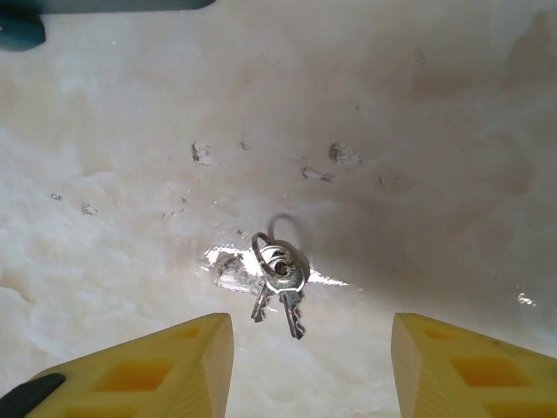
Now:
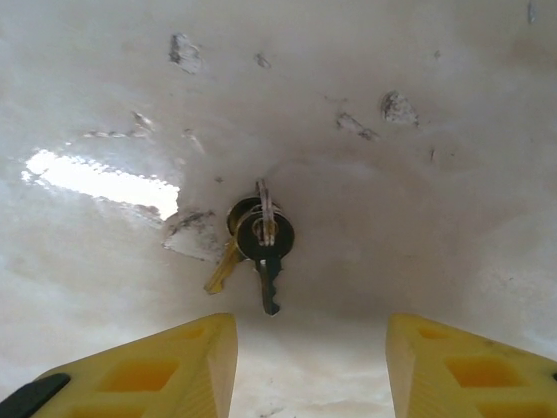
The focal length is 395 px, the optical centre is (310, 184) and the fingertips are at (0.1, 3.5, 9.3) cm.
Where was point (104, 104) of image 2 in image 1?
[166, 196]
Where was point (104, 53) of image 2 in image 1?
[160, 165]
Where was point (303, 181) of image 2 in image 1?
[293, 222]
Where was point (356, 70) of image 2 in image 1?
[305, 135]
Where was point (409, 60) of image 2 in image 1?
[339, 118]
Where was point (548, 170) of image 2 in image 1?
[489, 172]
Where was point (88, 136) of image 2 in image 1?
[161, 217]
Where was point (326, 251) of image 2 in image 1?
[327, 275]
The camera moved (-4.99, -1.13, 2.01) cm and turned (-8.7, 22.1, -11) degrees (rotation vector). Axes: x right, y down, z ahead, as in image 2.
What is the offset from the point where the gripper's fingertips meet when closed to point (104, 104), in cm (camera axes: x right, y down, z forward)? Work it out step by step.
Match in image 1: (166, 196)
Lens distortion: small
Without the rotation = (166, 196) rotated by (8.7, -22.1, 11) degrees = (-43, 77)
Disparity in x = -43 - 104 = -147 px
Pixels from centre = -43 - 310 = -353 px
Depth = (focal length * move right - pixels from centre * move ahead) / disparity = (395 * (-4.99) - (-353) * 2.01) / (-147) = (-1971.05 - (-709.53)) / (-147) = -1261.52 / (-147) = 8.6 cm
Right of the camera = (x - centre x) * depth / focal length = (104 - 310) * 8.6 / 395 = -4.5 cm
Down from the camera = (y - centre y) * depth / focal length = (104 - 184) * 8.6 / 395 = -1.7 cm
From the fingertips = (right, down, depth) - fingertips = (-4.5, -1.7, 8.6) - (0.1, 3.5, 9.3) = (-4.6, -5.2, -0.7) cm
Between the fingers? no
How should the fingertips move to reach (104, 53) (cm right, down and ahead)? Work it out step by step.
Match in image 1: (160, 165)
Lens distortion: small
Without the rotation = (160, 165) rotated by (8.7, -22.1, 11) degrees = (-49, 34)
Disparity in x = -49 - 104 = -153 px
Pixels from centre = -49 - 310 = -359 px
Depth = (focal length * move right - pixels from centre * move ahead) / disparity = (395 * (-4.99) - (-359) * 2.01) / (-153) = (-1971.05 - (-721.59)) / (-153) = -1249.46 / (-153) = 8.2 cm
Right of the camera = (x - centre x) * depth / focal length = (104 - 310) * 8.2 / 395 = -4.3 cm
Down from the camera = (y - centre y) * depth / focal length = (53 - 184) * 8.2 / 395 = -2.7 cm
From the fingertips = (right, down, depth) - fingertips = (-4.3, -2.7, 8.2) - (0.1, 3.5, 9.3) = (-4.4, -6.2, -1.1) cm
Between the fingers? no
